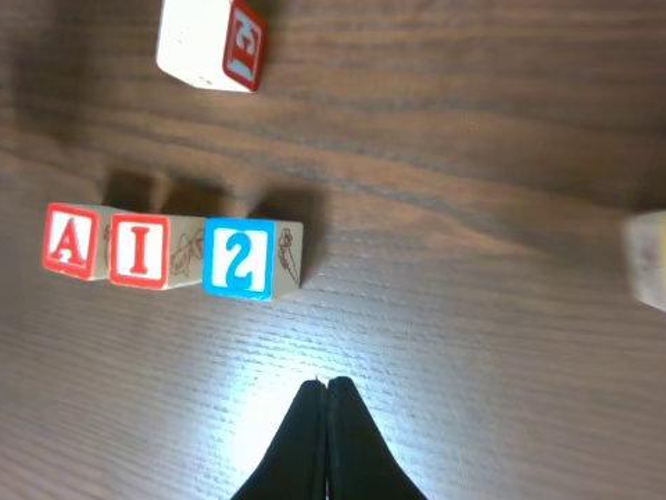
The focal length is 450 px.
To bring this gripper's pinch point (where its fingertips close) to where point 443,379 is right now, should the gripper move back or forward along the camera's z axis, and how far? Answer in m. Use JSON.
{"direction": "forward", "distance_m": 0.084}

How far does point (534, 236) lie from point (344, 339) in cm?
8.4

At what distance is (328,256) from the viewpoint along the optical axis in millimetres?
190

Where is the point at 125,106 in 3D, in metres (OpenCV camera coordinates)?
(-0.102, -0.071, 0.217)

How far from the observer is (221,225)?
0.558 ft

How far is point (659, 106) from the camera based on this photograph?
6.05 inches

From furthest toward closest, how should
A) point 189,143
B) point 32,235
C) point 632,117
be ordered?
point 32,235 > point 189,143 > point 632,117

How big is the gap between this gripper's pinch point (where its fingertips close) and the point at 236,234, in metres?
0.09

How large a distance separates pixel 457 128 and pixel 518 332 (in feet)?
0.26

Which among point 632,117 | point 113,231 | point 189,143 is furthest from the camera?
point 189,143

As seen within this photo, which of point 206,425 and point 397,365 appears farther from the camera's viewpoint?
point 206,425

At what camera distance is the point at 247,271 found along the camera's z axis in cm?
16.8

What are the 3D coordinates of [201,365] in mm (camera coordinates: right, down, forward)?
(-62, 55, 211)

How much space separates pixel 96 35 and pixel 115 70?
0.074ft

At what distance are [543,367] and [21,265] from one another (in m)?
0.26

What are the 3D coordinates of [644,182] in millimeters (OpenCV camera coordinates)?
(107, -23, 156)

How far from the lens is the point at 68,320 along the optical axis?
0.23 m

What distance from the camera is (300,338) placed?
7.70 inches

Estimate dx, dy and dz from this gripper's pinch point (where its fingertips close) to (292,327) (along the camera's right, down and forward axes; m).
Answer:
(-0.015, -0.001, 0.102)

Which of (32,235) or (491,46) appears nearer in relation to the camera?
(491,46)

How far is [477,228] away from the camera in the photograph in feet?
0.56

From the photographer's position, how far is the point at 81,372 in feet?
0.76

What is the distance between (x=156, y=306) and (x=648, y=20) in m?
0.23

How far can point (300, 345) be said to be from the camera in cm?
19.6

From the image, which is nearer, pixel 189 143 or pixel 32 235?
pixel 189 143

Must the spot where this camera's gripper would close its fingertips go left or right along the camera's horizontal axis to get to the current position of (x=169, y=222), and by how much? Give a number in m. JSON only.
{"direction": "left", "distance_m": 0.062}

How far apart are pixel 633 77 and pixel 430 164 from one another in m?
0.07
